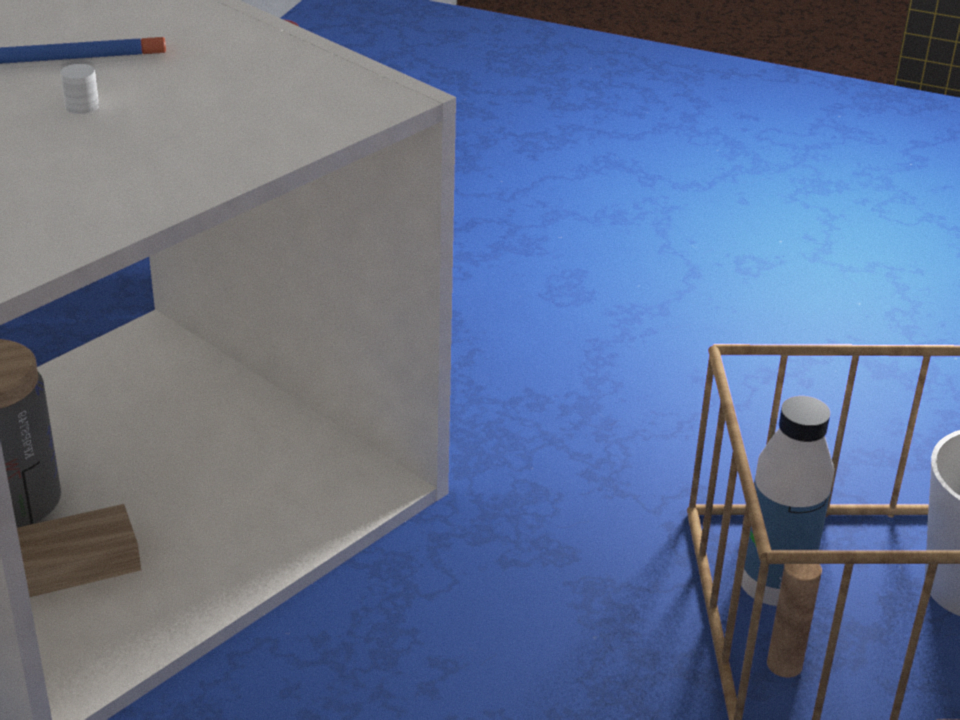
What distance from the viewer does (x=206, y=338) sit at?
126.4 centimetres

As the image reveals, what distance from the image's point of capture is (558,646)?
3.364ft

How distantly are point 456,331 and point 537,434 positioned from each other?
0.15m

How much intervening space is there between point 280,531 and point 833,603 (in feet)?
1.21

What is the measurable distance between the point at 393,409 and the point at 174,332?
24.1 cm

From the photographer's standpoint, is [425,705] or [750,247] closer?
[425,705]

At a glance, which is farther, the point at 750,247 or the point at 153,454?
the point at 750,247

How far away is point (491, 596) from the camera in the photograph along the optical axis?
1060mm

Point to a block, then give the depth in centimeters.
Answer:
(78, 550), 103.5 centimeters

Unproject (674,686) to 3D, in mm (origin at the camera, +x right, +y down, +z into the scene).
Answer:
(120, 201, 1000)

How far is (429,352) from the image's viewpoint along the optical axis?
1.07 m

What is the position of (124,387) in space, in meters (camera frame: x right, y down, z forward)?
(-0.266, 0.021, 1.216)

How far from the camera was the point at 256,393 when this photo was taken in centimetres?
121.4

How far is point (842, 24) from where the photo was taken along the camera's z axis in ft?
11.68

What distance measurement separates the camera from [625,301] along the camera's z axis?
1.35 meters

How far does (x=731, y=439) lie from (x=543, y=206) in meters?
0.55

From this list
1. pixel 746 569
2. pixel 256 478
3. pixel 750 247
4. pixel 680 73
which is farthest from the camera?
pixel 680 73

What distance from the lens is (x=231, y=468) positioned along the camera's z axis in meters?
1.14
